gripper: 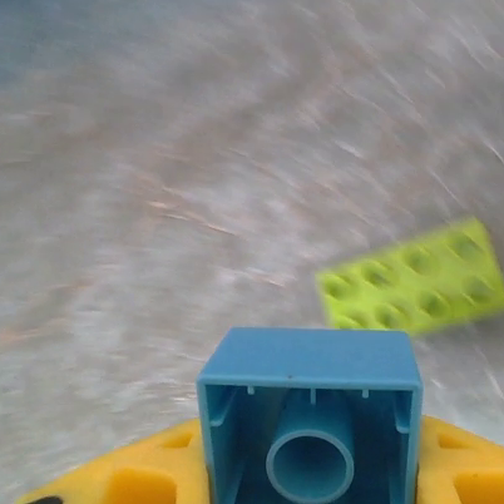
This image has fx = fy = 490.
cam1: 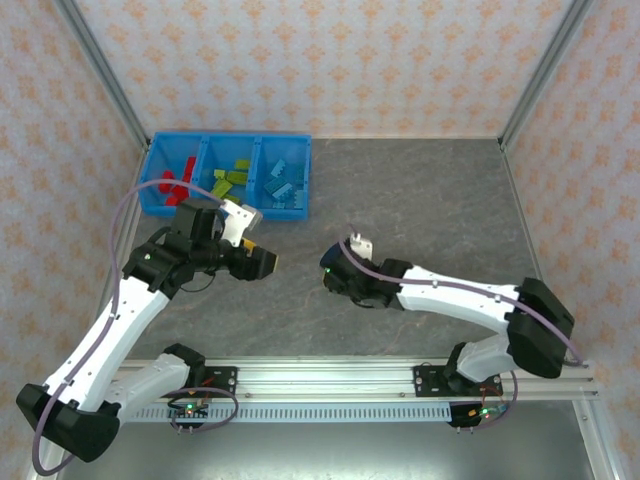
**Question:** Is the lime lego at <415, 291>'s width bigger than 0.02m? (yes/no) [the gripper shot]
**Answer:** Yes.

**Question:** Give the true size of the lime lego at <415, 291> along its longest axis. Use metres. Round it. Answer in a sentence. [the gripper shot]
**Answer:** It comes to about 0.06m.

